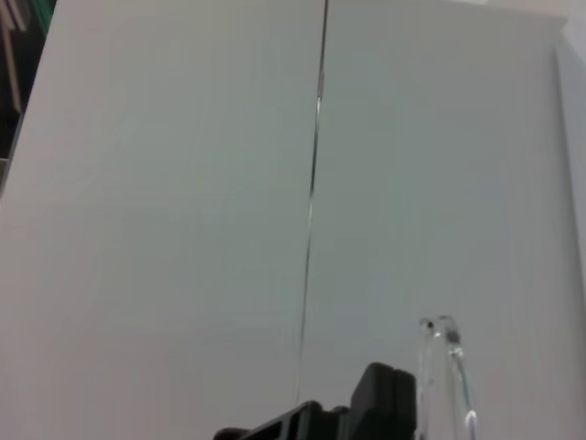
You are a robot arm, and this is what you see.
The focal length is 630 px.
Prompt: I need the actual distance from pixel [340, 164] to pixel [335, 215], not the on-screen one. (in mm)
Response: Approximately 76 millimeters.

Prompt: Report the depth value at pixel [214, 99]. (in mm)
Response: Its depth is about 889 millimeters.

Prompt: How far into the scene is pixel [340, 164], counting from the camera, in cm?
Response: Close to 87.3 centimeters.

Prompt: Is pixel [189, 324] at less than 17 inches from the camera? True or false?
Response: false

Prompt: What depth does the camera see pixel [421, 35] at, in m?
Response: Roughly 0.958 meters.

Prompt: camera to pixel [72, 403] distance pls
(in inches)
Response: 29.2 inches.

